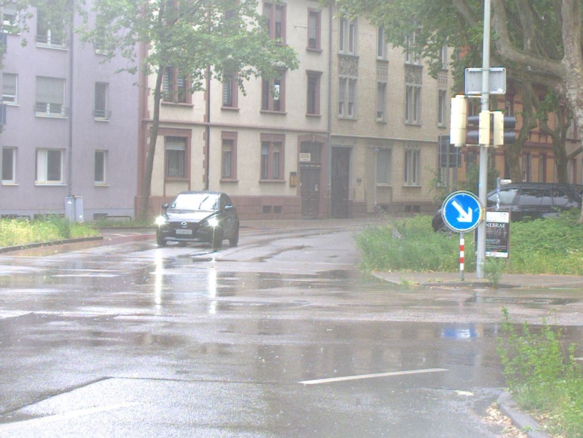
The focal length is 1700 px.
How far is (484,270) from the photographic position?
32.1 metres

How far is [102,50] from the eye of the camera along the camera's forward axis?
69593mm

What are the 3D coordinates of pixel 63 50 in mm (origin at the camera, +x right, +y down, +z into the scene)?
(-9097, -6652, 67459)

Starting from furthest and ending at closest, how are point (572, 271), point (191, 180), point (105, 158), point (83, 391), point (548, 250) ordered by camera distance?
point (191, 180)
point (105, 158)
point (548, 250)
point (572, 271)
point (83, 391)

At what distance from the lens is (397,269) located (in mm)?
32350

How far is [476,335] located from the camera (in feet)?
90.9

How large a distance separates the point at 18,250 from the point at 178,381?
25.8m

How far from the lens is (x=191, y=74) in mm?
75028

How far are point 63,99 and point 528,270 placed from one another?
38732 millimetres

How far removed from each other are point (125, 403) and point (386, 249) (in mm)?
21674

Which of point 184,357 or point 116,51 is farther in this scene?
point 116,51

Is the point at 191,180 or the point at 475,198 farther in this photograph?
the point at 191,180

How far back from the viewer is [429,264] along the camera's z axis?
3245 cm

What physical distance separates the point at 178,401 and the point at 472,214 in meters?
16.8

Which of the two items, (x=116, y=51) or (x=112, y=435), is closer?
(x=112, y=435)

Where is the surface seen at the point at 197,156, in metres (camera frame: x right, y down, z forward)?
(-4.22, -2.76, 76.05)

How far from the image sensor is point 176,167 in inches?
2916

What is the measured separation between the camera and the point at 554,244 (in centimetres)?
3485

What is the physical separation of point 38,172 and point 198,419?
56.7 meters

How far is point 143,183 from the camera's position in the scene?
237 feet

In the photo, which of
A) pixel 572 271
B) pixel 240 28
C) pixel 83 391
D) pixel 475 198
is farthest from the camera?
pixel 240 28

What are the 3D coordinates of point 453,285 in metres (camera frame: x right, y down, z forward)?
(2.63, 1.07, 27.47)

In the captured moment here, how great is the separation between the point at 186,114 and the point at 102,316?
57013 millimetres
